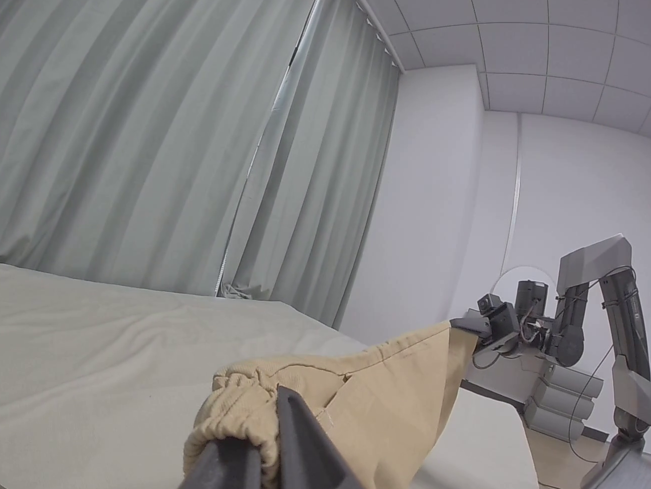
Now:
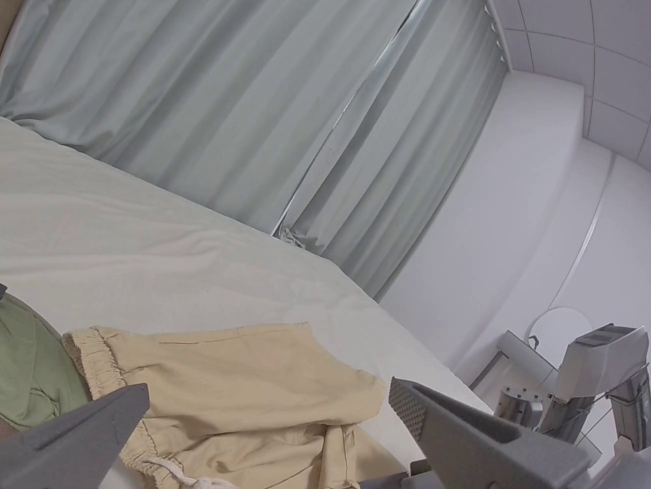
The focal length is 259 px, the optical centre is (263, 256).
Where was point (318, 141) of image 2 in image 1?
[235, 193]
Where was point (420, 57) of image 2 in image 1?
[315, 85]
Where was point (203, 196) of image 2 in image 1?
[135, 277]
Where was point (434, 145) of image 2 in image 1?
[348, 163]
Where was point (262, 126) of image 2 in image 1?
[176, 193]
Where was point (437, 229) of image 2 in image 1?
[373, 238]
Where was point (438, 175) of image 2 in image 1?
[360, 189]
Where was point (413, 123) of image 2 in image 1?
[324, 149]
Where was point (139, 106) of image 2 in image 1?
[49, 203]
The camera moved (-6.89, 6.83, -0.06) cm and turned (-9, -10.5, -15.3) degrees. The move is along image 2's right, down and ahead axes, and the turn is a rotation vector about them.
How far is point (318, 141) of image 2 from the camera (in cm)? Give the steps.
Match in image 1: (235, 193)
Lens distortion: too large to triangulate
Depth by eye ≈ 123.7 cm
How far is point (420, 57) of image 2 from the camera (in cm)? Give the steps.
Match in image 1: (315, 85)
Lens distortion: too large to triangulate
Depth by eye ≈ 114.4 cm
